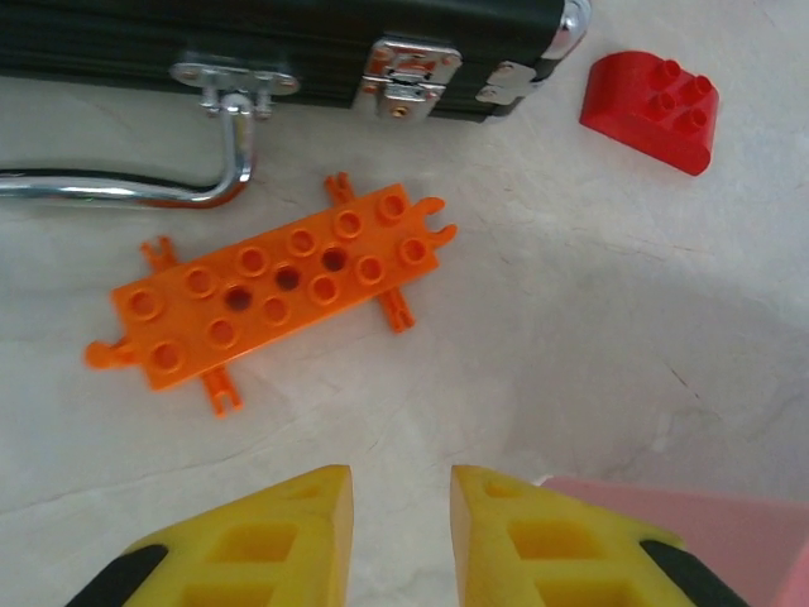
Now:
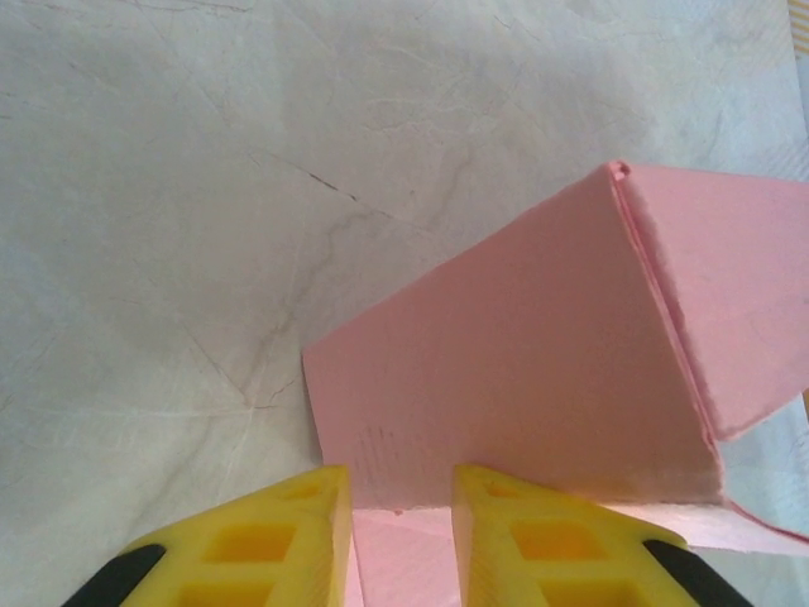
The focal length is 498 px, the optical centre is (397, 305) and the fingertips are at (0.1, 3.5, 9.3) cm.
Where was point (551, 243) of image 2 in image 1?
out of view
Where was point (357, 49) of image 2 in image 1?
[727, 296]
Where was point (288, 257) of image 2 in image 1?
[641, 420]
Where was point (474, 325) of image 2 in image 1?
out of view
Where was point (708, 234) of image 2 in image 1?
out of view
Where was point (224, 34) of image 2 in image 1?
[646, 271]
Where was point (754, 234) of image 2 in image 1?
out of view
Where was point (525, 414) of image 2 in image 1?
out of view
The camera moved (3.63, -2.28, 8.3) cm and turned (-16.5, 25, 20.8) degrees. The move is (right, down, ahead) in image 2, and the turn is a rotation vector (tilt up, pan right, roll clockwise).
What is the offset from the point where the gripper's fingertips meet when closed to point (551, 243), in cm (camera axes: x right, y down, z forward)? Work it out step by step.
Same point in image 1: out of view, so can't triangulate
Depth ~ 7.4 cm
Right of the camera = (x - centre x) * depth / focal length = (551 - 397) * 7.4 / 498 = 2.3 cm
Down from the camera = (y - centre y) * depth / focal length = (243 - 305) * 7.4 / 498 = -0.9 cm
Offset = (right, down, depth) - fingertips = (2.3, -0.9, 7.4) - (0.1, 3.5, 9.3) = (2.2, -4.4, -1.9) cm
Between the fingers? no
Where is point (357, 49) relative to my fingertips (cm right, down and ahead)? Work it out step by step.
Same point in image 1: (727, 296)
Lens distortion: small
Without the rotation = (727, 296) rotated by (16.5, -25, -20.8) degrees = (441, 90)
Parallax in x = 441 - 357 = 84 px
Pixels from centre = 441 - 397 = 44 px
Depth = (focal length * move right - pixels from centre * move ahead) / parallax = (498 * 3.63 - 44 * 8.3) / 84 = (1807.74 - 365.2) / 84 = 1442.54 / 84 = 17.2 cm
Right of the camera = (x - centre x) * depth / focal length = (357 - 397) * 17.2 / 498 = -1.4 cm
Down from the camera = (y - centre y) * depth / focal length = (49 - 305) * 17.2 / 498 = -8.8 cm
Offset = (right, down, depth) - fingertips = (-1.4, -8.8, 17.2) - (0.1, 3.5, 9.3) = (-1.5, -12.3, 7.9) cm
Between the fingers? no
